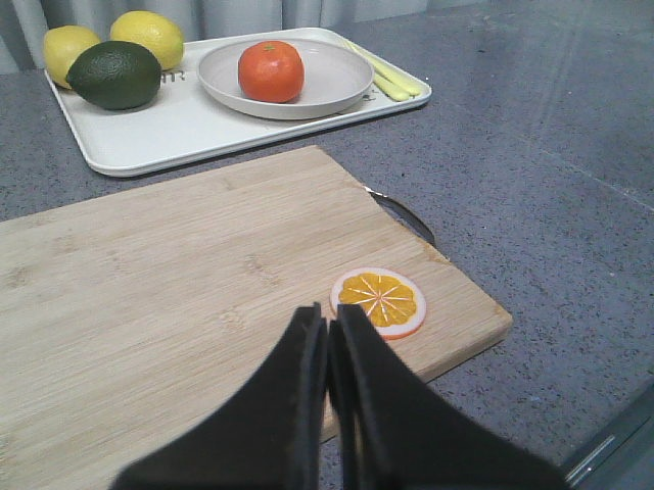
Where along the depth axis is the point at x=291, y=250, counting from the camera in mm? 345 mm
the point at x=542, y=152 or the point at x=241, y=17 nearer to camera The point at x=542, y=152
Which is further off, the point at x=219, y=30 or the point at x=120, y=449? The point at x=219, y=30
